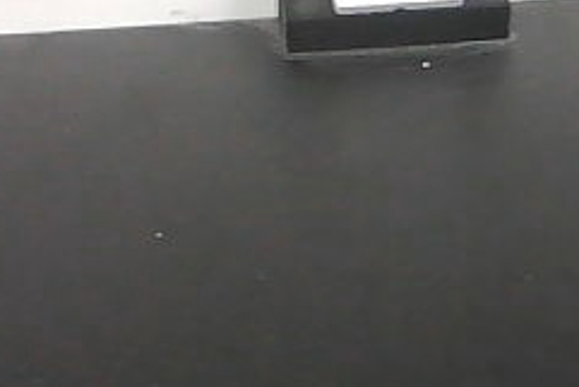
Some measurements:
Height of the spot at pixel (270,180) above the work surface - 0 millimeters
